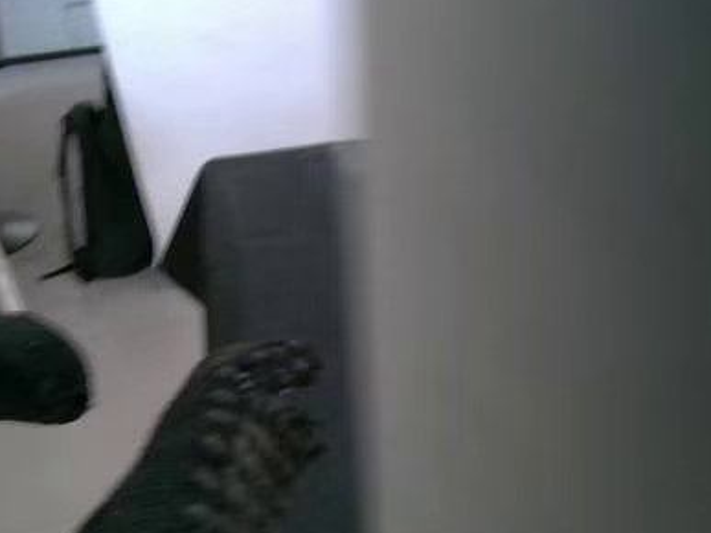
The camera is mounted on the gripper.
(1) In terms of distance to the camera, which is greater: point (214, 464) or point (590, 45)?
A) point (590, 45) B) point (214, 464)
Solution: A
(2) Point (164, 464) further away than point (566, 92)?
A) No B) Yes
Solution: A
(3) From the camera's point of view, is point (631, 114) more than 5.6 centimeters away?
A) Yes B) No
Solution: A
